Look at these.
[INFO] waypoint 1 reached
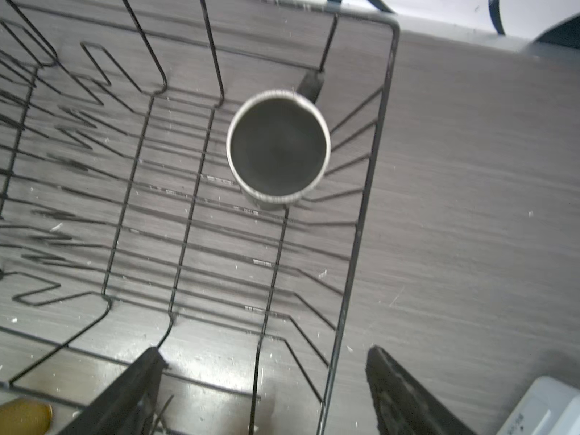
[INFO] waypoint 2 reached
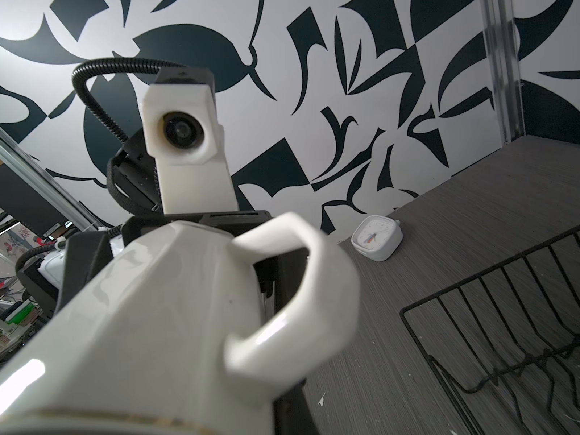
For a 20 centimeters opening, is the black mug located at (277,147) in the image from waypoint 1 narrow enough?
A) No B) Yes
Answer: B
